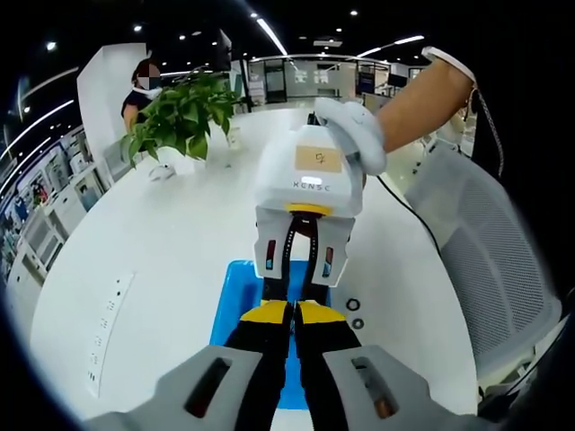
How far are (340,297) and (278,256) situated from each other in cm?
12.9

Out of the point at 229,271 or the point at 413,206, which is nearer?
the point at 229,271

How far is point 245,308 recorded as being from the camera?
224mm

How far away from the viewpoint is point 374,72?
13.724ft

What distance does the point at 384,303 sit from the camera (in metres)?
0.216

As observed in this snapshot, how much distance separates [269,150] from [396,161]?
270.6cm

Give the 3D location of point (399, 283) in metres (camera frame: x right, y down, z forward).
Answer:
(0.159, 0.099, 0.237)

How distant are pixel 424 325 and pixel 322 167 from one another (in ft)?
0.821

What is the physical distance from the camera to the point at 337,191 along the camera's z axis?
0.322 ft

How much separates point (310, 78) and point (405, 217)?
6.453 meters

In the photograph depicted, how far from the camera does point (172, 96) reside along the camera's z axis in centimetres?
39.8

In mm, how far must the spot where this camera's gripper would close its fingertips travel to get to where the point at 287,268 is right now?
52

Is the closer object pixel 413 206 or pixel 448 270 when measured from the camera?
pixel 448 270

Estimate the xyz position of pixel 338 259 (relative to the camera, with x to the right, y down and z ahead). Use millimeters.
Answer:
(40, 38, 159)

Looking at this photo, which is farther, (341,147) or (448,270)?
(448,270)

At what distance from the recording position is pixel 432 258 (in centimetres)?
25.9

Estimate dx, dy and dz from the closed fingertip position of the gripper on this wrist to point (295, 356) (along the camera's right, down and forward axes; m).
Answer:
(0.000, 0.101, 0.058)

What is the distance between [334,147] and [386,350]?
230 mm

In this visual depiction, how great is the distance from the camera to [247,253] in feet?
0.995

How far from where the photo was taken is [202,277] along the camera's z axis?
26.6 cm

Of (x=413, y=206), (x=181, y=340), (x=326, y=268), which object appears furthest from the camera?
(x=413, y=206)

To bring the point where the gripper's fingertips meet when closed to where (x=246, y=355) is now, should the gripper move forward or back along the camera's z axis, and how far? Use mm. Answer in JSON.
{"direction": "back", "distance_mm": 64}

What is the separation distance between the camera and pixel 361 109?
0.096m

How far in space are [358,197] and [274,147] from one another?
58mm

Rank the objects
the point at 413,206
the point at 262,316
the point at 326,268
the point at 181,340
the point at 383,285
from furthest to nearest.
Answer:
the point at 413,206 > the point at 383,285 > the point at 181,340 > the point at 326,268 > the point at 262,316

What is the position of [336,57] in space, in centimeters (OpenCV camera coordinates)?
(140.9, -501.9, 433.7)

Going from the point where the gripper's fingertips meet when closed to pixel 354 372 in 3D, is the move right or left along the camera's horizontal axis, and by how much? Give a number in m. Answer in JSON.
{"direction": "right", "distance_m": 0.016}
